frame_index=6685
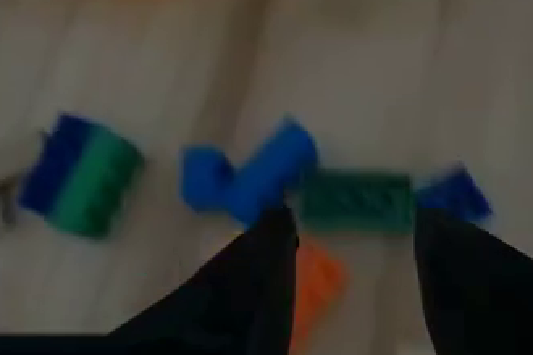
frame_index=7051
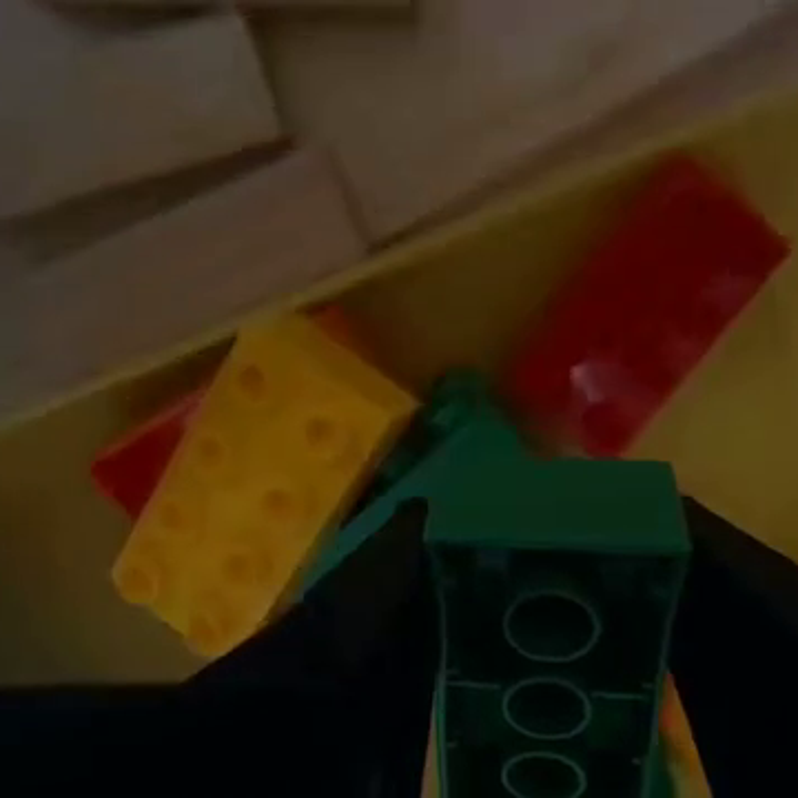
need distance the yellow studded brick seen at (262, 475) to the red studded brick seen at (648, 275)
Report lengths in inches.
3.6

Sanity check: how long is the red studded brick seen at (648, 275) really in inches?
2.6

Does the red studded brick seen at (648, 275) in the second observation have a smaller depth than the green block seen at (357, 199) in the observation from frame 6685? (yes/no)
yes

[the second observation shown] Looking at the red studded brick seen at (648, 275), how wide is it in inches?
1.3

